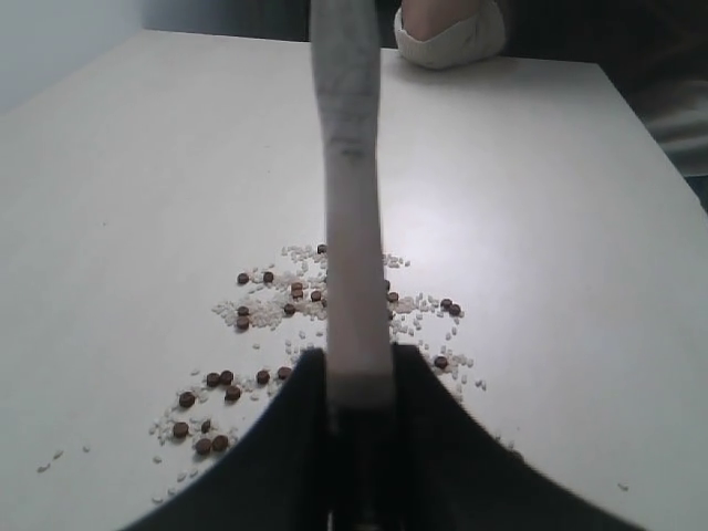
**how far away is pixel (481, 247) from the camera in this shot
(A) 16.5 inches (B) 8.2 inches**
A

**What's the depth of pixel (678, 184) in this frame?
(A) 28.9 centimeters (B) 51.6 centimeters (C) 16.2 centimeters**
B

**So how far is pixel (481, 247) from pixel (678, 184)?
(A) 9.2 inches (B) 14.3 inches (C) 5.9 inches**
A

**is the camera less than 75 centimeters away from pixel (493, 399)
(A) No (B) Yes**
B

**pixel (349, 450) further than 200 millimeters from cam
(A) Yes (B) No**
B

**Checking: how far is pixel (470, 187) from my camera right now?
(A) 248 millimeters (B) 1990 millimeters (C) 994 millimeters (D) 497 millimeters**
D

